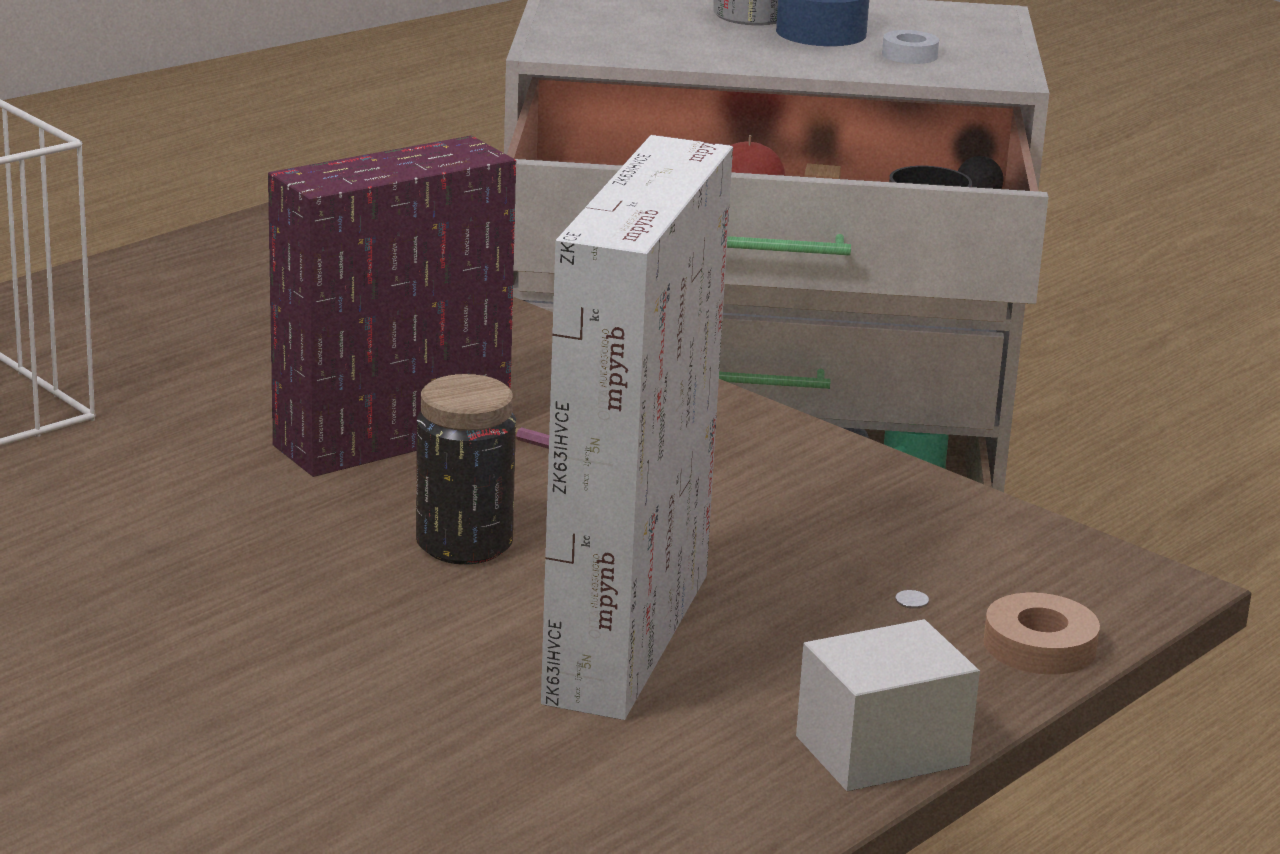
Checking the coin at (912, 599) against the surface at (1104, 439), the one with less depth is the coin at (912, 599).
Checking the box at (887, 704) against the surface at (273, 428), the one with less depth is the box at (887, 704).
Checking the surface at (426, 298) against the surface at (602, 235), the one with less depth is the surface at (602, 235).
